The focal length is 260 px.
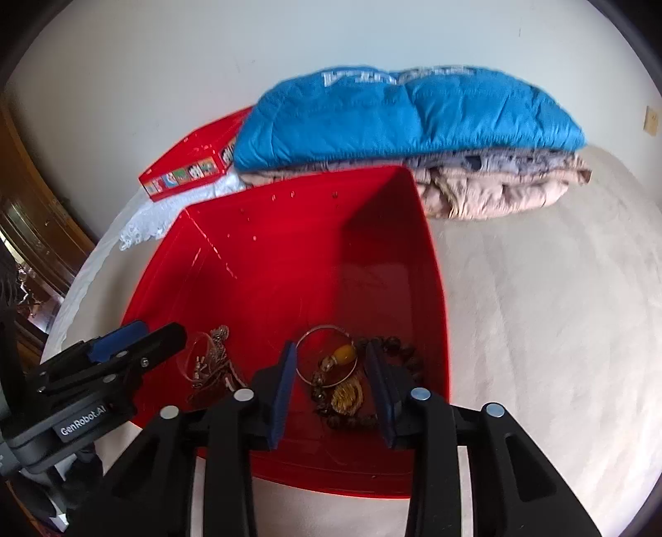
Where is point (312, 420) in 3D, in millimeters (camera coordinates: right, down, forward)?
(-13, 99, 161)

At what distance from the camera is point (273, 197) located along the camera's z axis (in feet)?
0.795

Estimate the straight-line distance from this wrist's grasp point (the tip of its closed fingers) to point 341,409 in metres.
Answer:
0.056

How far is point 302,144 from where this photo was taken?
26.5cm

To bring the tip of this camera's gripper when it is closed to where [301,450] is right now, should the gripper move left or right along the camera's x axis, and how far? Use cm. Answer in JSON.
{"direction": "left", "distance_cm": 2.2}

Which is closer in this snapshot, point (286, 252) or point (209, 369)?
point (209, 369)

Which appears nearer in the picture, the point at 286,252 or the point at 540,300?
the point at 540,300

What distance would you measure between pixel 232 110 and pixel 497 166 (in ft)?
1.916

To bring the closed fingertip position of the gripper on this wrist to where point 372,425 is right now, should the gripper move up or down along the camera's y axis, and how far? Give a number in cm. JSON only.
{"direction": "down", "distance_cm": 5.8}

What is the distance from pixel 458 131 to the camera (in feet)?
0.677

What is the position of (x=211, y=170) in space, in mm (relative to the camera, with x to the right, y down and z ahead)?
(-201, -187, 365)

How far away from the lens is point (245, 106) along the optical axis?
47.8 centimetres

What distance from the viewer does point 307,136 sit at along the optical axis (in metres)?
0.261

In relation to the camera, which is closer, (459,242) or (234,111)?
(459,242)

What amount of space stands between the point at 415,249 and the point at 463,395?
115 mm

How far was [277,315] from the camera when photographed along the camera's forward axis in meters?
0.221

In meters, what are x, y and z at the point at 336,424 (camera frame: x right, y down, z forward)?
(0.004, 0.096, 0.151)

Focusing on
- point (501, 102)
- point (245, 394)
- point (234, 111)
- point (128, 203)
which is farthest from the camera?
point (128, 203)

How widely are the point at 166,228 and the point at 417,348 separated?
41.6cm

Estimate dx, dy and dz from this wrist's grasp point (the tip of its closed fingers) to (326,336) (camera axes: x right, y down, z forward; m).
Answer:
(-0.005, 0.007, 0.068)

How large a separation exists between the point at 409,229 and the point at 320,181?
9.3 centimetres

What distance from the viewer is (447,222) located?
237mm

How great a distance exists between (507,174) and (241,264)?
12.77 inches

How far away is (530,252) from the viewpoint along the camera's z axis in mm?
191

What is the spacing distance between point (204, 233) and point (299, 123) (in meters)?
0.179

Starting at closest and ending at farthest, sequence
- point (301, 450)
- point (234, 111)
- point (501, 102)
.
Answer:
point (301, 450), point (501, 102), point (234, 111)

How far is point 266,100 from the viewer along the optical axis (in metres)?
0.306
